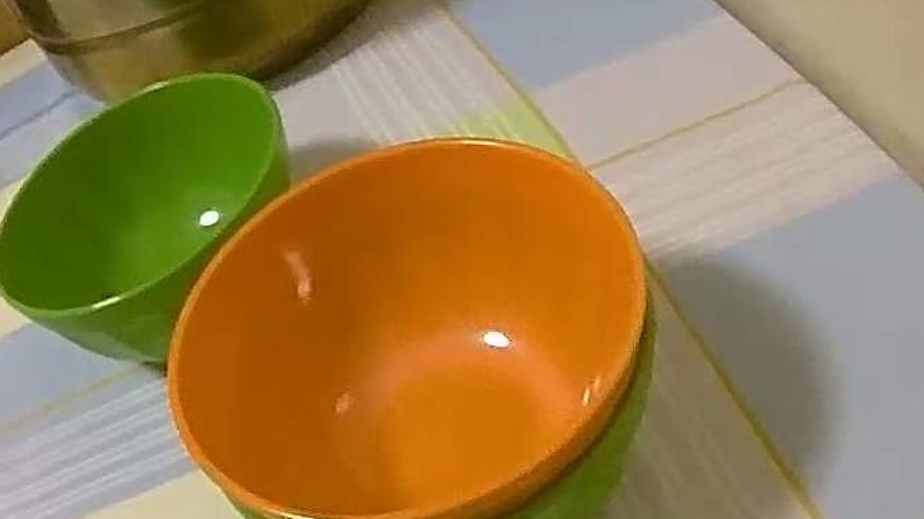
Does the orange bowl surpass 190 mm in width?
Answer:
No
